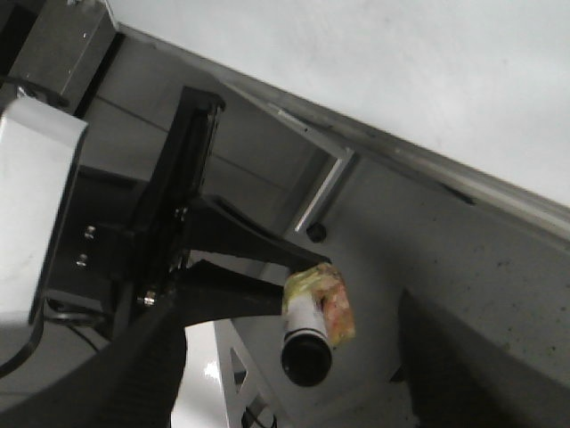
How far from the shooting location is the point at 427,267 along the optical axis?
45.09 inches

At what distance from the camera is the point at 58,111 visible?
0.525ft

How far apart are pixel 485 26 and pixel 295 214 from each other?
1.285 m

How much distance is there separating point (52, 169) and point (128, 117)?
930 millimetres

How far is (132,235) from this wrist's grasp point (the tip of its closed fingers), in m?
0.099

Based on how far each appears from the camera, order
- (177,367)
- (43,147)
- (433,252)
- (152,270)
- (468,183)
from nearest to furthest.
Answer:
(177,367)
(43,147)
(152,270)
(468,183)
(433,252)

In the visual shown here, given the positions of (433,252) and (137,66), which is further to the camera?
(433,252)

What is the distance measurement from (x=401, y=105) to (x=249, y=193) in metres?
1.075

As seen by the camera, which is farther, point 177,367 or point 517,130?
point 517,130

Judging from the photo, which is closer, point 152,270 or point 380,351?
point 152,270

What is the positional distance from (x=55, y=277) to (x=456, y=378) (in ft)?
0.578

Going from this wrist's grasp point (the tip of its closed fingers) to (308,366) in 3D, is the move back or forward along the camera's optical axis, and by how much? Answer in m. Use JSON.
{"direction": "forward", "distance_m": 0.022}

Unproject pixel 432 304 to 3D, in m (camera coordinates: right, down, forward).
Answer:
(0.032, 0.022, 0.098)

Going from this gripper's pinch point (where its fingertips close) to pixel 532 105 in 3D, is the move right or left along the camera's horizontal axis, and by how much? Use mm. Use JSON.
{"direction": "right", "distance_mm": 113}

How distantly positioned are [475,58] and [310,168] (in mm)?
1202

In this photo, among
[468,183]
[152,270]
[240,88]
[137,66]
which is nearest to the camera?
[152,270]

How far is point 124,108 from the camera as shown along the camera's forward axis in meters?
0.997

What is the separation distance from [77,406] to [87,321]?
0.154 meters

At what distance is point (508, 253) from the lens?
101.5cm

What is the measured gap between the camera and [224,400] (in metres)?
0.513

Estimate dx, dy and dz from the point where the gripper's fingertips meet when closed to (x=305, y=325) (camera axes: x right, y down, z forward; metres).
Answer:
(0.005, 0.009, 0.029)

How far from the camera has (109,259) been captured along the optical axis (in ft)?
0.614

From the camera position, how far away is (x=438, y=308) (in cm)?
9.7

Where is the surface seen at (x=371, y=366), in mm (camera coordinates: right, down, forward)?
(222, 432, 1170)

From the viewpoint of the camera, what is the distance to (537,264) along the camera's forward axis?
96.6 cm

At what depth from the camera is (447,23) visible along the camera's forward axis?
0.729 feet

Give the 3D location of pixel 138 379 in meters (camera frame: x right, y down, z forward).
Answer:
(-0.028, 0.032, 0.082)
